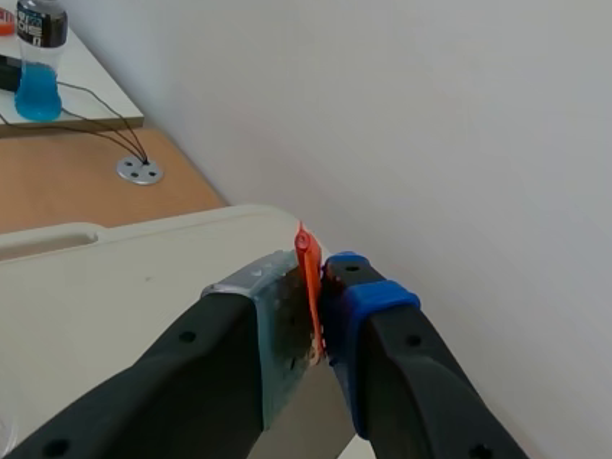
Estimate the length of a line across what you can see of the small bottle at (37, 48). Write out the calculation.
True span: about 6.1 cm
Endpoints: (20, 48), (62, 48)
Apparent span = 62 - 20 = 42 px
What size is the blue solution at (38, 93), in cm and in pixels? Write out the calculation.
True span: about 8.9 cm
Endpoints: (38, 64), (38, 120)
Apparent span = 120 - 64 = 56 px
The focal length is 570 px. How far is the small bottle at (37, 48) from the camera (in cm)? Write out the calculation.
Depth = focal length * true span / apparent span = 570 * 6.1 / 42 = 82.8 cm
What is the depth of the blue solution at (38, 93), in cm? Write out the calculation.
Depth = focal length * true span / apparent span = 570 * 8.9 / 56 = 90.6 cm
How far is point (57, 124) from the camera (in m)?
0.938
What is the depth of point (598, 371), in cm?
59.4
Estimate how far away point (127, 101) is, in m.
1.056
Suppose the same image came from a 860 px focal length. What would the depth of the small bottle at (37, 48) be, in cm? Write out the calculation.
Depth = focal length * true span / apparent span = 860 * 6.1 / 42 = 124.9 cm
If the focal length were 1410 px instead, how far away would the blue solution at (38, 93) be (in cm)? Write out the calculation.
Depth = focal length * true span / apparent span = 1410 * 8.9 / 56 = 224.1 cm
